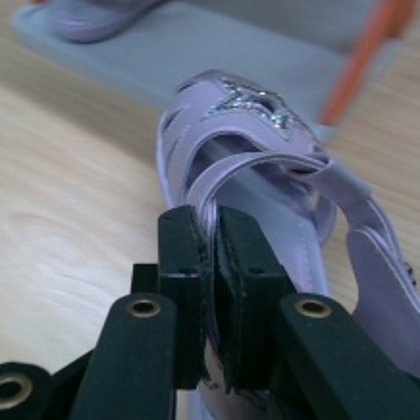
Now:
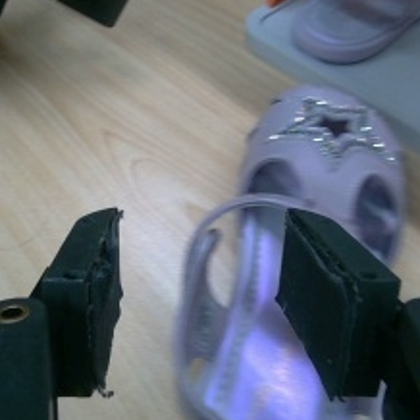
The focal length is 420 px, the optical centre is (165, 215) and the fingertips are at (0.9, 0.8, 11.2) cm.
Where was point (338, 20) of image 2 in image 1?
[78, 7]
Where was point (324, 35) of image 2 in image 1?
[69, 20]
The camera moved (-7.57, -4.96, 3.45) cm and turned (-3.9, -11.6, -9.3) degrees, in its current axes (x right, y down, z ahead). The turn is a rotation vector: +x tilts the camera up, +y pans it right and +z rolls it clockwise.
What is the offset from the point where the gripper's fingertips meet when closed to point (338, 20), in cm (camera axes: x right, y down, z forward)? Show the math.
Same point in image 1: (78, 7)
Lens distortion: small
With the camera's turn undone = (78, 7) rotated by (3.9, 11.6, 9.3) degrees = (200, -32)
Parallax in x = 200 - 338 = -138 px
Pixels from centre = 200 - 165 = 35 px
Depth = (focal length × move right - pixels from centre × move ahead) / parallax = (420 × (-7.57) - 35 × 3.45) / (-138) = (-3179.4 - 120.75) / (-138) = -3300.15 / (-138) = 23.9 cm
Right of the camera = (x - centre x) × depth / focal length = (338 - 165) × 23.9 / 420 = 9.8 cm
Down from the camera = (y - centre y) × depth / focal length = (20 - 215) × 23.9 / 420 = -11.1 cm
Offset = (right, down, depth) - fingertips = (9.8, -11.1, 23.9) - (0.9, 0.8, 11.2) = (8.9, -11.9, 12.7) cm
If I closed now, would that point be between the fingertips? no
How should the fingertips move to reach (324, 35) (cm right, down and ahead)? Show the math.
Same point in image 1: (69, 20)
Lens distortion: small
With the camera's turn undone = (69, 20) rotated by (3.9, 11.6, 9.3) degrees = (189, -18)
Parallax in x = 189 - 324 = -135 px
Pixels from centre = 189 - 165 = 24 px
Depth = (focal length × move right - pixels from centre × move ahead) / parallax = (420 × (-7.57) - 24 × 3.45) / (-135) = (-3179.4 - 82.8) / (-135) = -3262.2 / (-135) = 24.2 cm
Right of the camera = (x - centre x) × depth / focal length = (324 - 165) × 24.2 / 420 = 9.2 cm
Down from the camera = (y - centre y) × depth / focal length = (35 - 215) × 24.2 / 420 = -10.4 cm
Offset = (right, down, depth) - fingertips = (9.2, -10.4, 24.2) - (0.9, 0.8, 11.2) = (8.3, -11.2, 13.0) cm
If I closed now, would that point be between the fingertips? no
